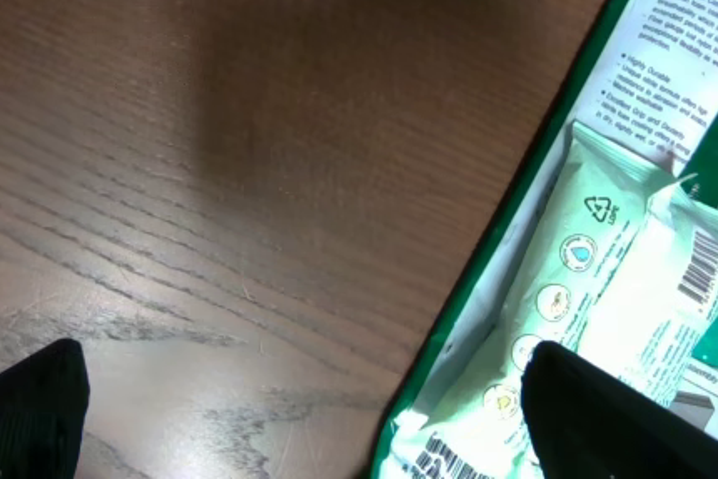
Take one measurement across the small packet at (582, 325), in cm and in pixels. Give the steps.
Physical span ≈ 7.0 cm
Endpoints: (511, 289), (680, 376)
Span in the image = √((680 - 511)² + (376 - 289)²) = 190 px
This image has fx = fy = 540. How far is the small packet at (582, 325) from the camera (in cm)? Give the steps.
Distance = focal length × physical span / span in the image = 540 × 7.0 / 190 = 19.9 cm
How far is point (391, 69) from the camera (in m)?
0.200
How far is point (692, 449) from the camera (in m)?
0.060
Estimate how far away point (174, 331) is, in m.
0.204
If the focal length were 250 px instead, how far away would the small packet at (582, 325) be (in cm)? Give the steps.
Distance = focal length × physical span / span in the image = 250 × 7.0 / 190 = 9.2 cm
